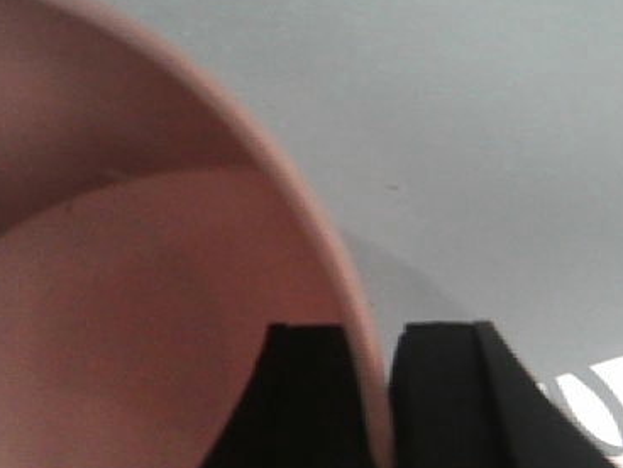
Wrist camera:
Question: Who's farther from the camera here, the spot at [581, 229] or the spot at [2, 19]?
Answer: the spot at [581, 229]

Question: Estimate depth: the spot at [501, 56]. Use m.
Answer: 0.185 m

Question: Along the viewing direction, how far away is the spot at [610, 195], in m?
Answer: 0.186 m

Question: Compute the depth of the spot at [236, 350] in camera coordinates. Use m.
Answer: 0.167 m

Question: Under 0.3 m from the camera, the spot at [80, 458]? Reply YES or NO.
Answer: YES

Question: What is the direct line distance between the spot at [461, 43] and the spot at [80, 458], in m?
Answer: 0.118 m

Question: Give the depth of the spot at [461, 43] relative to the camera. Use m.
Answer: 0.186 m

